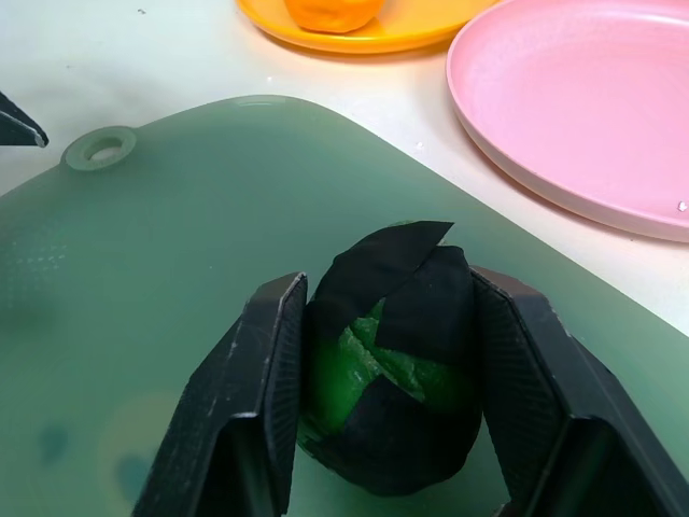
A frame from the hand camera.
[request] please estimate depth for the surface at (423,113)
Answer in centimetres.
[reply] Roughly 22.9 centimetres.
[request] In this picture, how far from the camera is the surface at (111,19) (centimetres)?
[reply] Around 32.6 centimetres.
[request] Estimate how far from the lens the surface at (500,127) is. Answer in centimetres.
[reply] Estimated at 21.1 centimetres.
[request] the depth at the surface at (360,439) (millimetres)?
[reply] Approximately 72 millimetres.
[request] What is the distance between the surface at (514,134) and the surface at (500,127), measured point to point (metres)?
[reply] About 0.008 metres, straight-line.
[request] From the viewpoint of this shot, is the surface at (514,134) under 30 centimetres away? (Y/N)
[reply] Y
